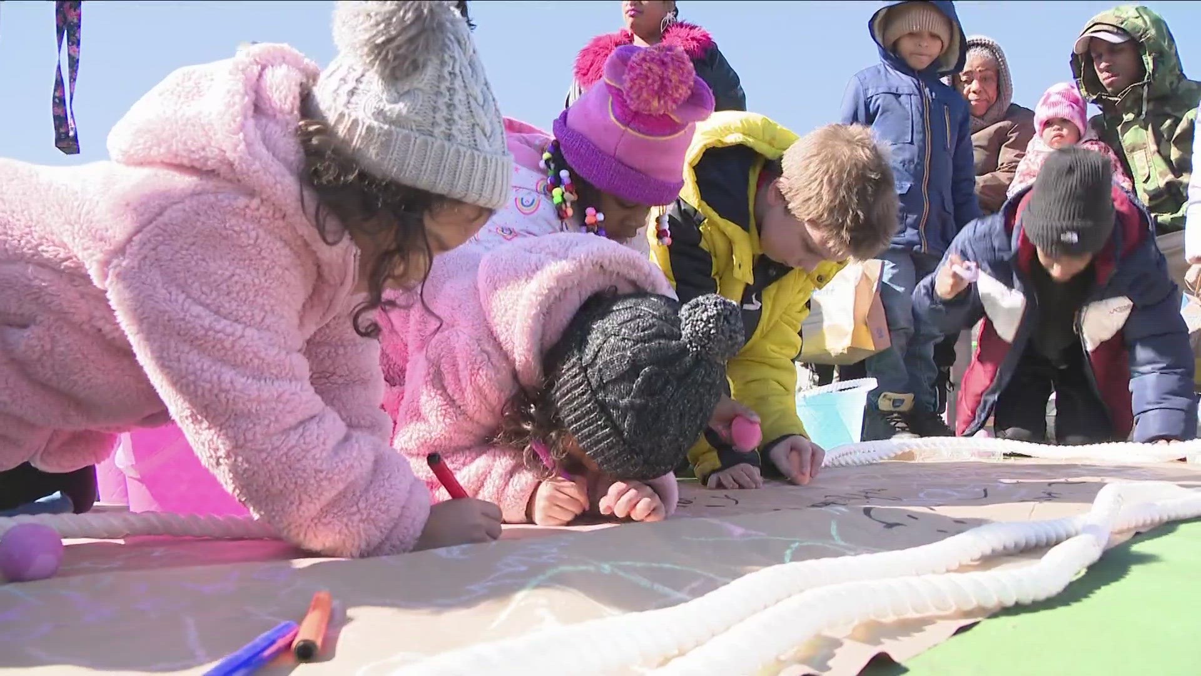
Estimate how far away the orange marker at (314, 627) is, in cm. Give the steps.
Edge pixels: (326, 591), (302, 662)
True size across the view ≈ 5.6 cm
Size in pixels = √((326 - 302)² + (662 - 591)²) = 75 px
Focal length ≈ 1050 px
Depth = focal length × true size / size in pixels = 1050 × 5.6 / 75 = 78.4 cm
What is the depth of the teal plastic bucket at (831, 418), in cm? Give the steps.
Edge pixels: (796, 403), (866, 403)
True size across the view ≈ 18.0 cm
Size in pixels = 866 - 796 = 70 px
Depth = focal length × true size / size in pixels = 1050 × 18.0 / 70 = 270.0 cm
